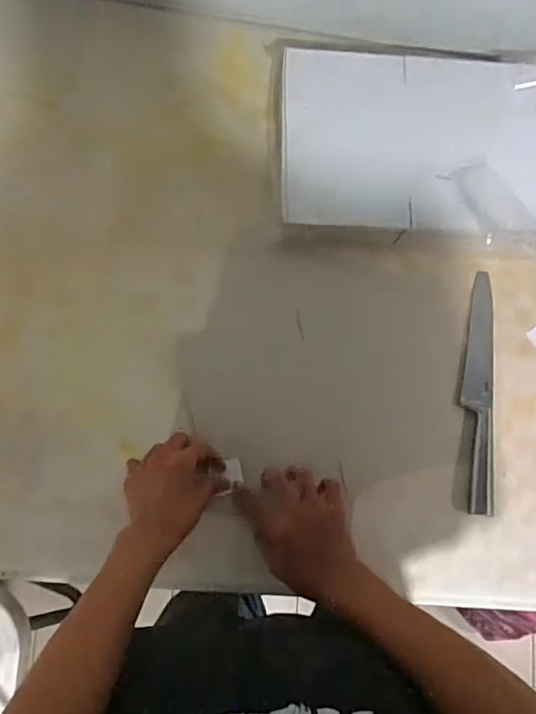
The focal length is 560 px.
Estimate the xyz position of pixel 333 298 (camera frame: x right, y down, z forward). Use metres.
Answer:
(0.082, -0.072, 0.707)

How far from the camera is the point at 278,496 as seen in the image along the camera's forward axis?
0.626m

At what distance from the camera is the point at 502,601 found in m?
0.642

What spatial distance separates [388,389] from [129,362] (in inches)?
12.60

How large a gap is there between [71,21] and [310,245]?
0.456 m

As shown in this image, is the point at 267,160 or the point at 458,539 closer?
the point at 458,539

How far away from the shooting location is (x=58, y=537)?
0.621 metres

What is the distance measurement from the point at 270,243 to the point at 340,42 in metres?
0.328

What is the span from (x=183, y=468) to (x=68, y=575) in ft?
0.610

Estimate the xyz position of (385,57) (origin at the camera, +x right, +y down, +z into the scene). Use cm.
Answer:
(15.0, -37.9, 73.7)

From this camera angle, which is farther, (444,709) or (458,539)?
(458,539)

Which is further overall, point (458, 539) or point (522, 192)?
point (522, 192)

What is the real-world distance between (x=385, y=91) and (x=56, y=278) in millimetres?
471

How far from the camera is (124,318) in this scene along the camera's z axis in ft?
2.246

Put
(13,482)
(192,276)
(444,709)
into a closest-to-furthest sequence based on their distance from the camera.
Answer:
(444,709) < (13,482) < (192,276)

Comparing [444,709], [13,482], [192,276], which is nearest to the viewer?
[444,709]

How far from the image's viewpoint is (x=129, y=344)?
680mm

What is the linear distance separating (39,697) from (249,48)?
2.558 feet

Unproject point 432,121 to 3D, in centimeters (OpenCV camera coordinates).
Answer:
(21.0, -29.7, 72.8)

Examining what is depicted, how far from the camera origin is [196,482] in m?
0.580

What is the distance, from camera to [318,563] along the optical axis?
586 mm

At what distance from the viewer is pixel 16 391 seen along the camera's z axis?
0.657 meters

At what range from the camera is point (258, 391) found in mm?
696
